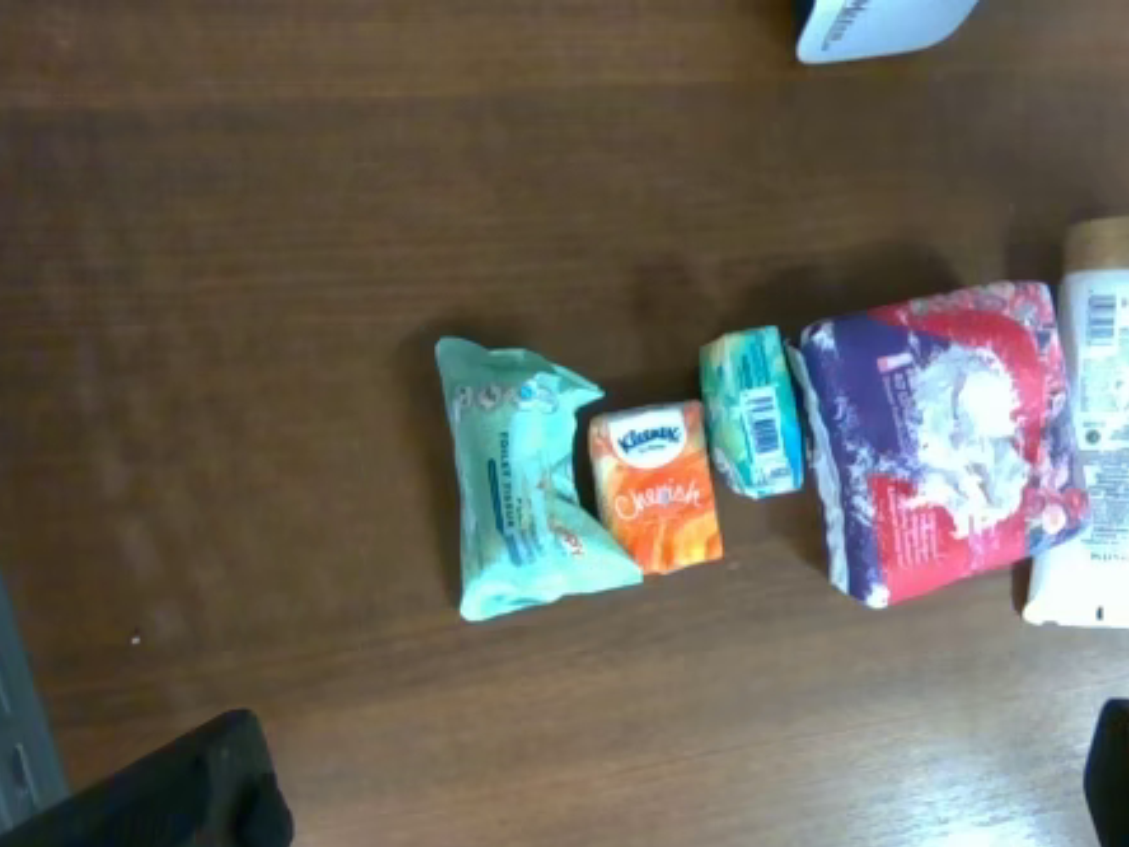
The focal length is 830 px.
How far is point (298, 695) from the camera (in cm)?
37.6
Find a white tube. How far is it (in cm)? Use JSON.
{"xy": [1099, 586], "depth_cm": 43.4}
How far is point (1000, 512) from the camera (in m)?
0.381
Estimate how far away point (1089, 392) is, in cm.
42.0
